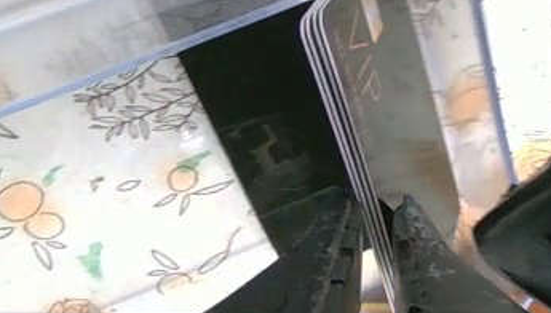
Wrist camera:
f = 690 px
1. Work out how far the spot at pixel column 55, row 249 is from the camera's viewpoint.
8.2 in
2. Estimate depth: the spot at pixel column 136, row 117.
7.6 in
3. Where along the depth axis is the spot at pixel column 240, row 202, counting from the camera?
8.3 in
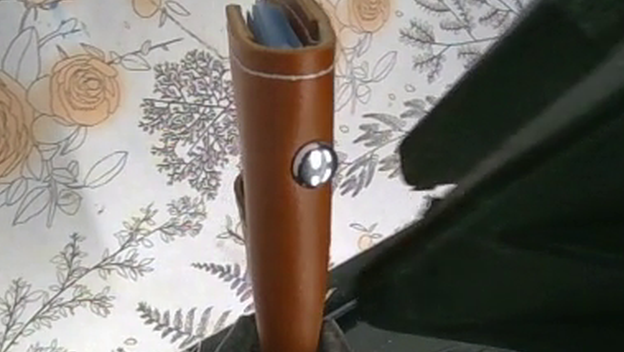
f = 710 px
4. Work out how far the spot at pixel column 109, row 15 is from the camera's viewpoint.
10.6 in
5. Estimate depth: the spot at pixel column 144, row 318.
11.2 in
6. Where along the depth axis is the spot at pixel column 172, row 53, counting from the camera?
11.2 in
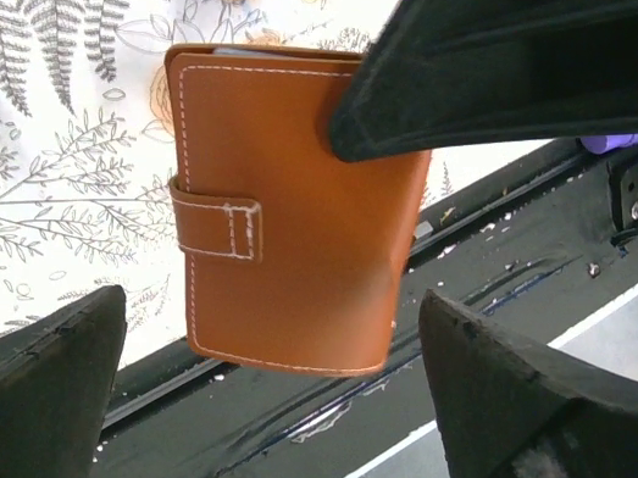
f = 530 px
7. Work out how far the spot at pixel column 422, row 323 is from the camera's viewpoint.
5.8 in
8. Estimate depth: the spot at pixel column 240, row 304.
6.5 in
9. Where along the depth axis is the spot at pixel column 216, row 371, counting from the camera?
11.7 in
